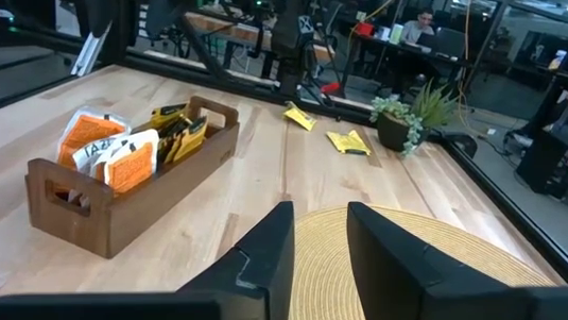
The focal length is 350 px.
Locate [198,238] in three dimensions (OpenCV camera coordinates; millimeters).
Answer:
(-80, 73, 322)

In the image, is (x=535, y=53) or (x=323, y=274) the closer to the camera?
(x=323, y=274)

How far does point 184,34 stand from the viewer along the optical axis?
68.6 cm

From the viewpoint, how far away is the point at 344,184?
0.49 meters

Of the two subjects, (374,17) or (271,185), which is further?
(374,17)

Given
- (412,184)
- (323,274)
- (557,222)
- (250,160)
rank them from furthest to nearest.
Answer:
(557,222) > (412,184) > (250,160) > (323,274)

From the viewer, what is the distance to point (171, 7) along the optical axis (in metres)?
0.34

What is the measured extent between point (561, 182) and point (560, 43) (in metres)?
1.73

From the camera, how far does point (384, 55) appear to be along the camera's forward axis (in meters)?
3.93

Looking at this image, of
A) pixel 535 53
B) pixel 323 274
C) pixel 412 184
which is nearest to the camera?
pixel 323 274

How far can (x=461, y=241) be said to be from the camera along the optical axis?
0.42m

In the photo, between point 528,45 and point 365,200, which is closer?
point 365,200

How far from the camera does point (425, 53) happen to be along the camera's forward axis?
375.5cm

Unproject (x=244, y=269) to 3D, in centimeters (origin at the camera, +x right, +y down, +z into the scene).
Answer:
(-0.7, 2.0, 6.4)

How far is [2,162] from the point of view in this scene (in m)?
0.36

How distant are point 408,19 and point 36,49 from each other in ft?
12.97

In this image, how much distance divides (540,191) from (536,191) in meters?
0.04

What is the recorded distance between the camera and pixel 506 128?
4.00 meters

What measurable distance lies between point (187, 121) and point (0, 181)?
0.18m

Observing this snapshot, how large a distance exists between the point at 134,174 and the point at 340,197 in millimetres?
257

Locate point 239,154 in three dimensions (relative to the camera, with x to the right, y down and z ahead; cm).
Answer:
(-6.3, -0.7, 49.5)

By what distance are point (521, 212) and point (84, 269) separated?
567 millimetres

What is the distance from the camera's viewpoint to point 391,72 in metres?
3.98
